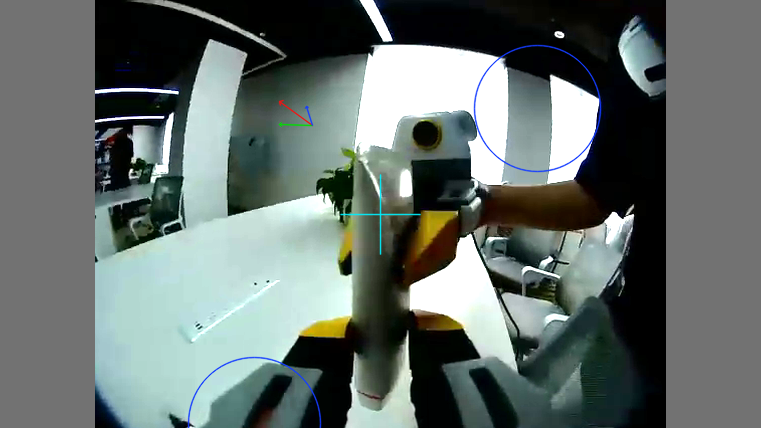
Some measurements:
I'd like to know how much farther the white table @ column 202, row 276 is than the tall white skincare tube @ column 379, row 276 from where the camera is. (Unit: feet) Approximately 1.0 feet
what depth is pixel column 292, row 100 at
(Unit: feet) Approximately 8.3 feet
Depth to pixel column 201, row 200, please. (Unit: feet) Approximately 6.4 feet
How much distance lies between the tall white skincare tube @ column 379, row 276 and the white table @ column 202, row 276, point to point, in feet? Approximately 1.9 feet
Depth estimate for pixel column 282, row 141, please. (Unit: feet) Approximately 8.8 feet
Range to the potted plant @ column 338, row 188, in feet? Approximately 3.2 feet
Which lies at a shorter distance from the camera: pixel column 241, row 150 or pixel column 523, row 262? Pixel column 523, row 262
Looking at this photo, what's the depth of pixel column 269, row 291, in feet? Approximately 1.4 feet
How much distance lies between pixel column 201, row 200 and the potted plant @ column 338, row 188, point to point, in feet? Approximately 7.5 feet
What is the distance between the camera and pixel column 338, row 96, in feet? Approximately 7.9 feet
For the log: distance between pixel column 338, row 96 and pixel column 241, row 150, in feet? Approximately 6.2 feet
